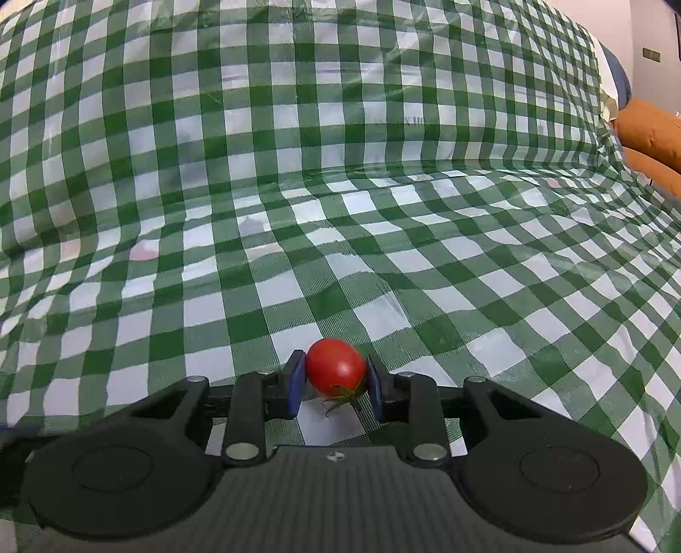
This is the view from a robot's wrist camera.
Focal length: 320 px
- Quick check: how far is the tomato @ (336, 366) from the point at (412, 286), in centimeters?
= 13.3
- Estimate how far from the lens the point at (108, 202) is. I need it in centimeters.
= 31.1
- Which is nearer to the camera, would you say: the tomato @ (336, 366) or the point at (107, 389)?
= tomato @ (336, 366)
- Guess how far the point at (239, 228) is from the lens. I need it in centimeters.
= 32.2
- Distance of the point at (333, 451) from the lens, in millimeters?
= 58
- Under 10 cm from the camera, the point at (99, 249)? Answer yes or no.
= no
